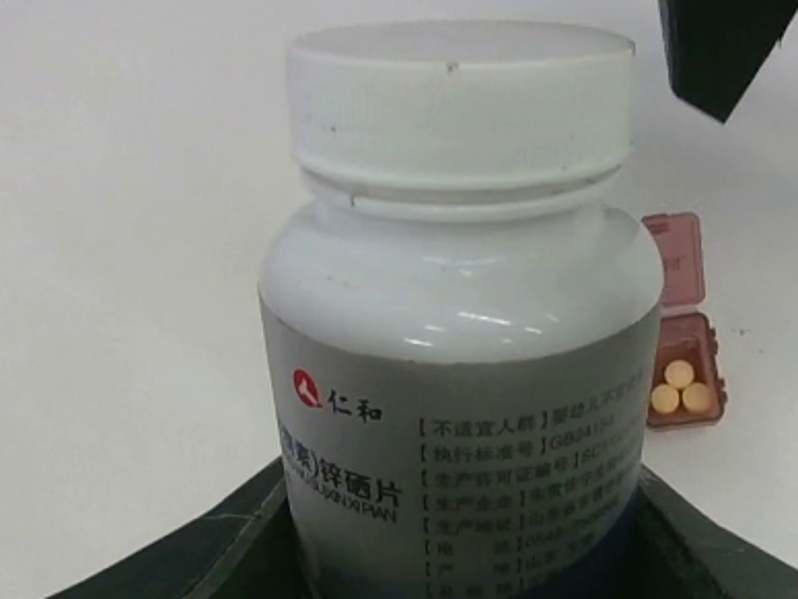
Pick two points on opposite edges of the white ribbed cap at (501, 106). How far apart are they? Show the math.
True span ≈ 3.4 cm
Edges: (291, 106), (630, 106)
Apparent span = 630 - 291 = 339 px
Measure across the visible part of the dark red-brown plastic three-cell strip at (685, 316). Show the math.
True span ≈ 7.2 cm
Edges: (683, 214), (688, 424)
Apparent span = sqrt((688 - 683)^2 + (424 - 214)^2) = 210 px
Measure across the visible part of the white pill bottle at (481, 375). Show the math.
True span ≈ 4.4 cm
Edges: (272, 375), (648, 375)
Apparent span = 648 - 272 = 376 px
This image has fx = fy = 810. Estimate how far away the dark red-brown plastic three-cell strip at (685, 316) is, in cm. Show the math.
Depth = focal length * true span / apparent span = 810 * 7.2 / 210 = 27.8 cm
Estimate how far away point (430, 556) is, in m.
0.09
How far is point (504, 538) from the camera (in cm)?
9.1
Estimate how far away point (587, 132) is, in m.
0.08
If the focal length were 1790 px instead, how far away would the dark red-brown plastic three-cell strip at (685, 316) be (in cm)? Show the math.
Depth = focal length * true span / apparent span = 1790 * 7.2 / 210 = 61.4 cm
